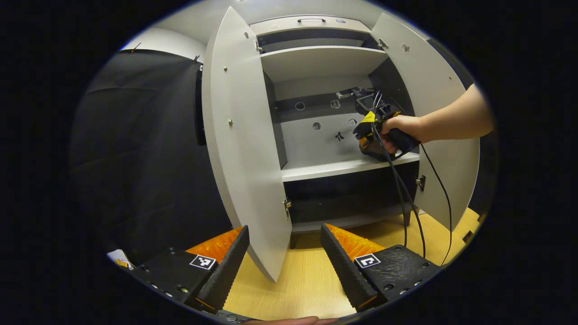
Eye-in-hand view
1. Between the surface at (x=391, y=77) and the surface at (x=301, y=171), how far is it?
559 millimetres
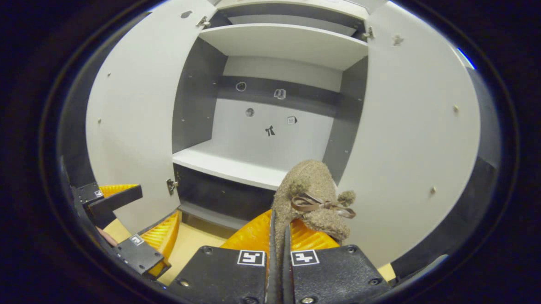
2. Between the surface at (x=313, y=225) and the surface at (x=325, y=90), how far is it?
567 millimetres
